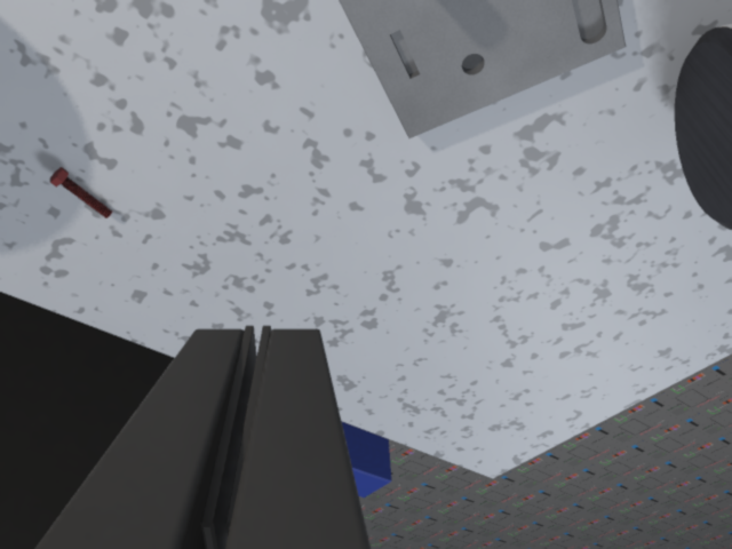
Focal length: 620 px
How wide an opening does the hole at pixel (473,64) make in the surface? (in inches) 0.3 inches
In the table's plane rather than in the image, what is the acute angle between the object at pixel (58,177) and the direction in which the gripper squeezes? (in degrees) 54 deg
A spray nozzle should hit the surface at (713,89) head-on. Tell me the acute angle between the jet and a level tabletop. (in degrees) 0 deg
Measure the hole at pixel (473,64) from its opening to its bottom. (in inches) 0.2 inches
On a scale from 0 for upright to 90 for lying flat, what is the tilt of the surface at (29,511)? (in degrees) 0 deg
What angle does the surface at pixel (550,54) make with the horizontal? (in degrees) 0 deg
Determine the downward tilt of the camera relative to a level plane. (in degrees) 44 deg
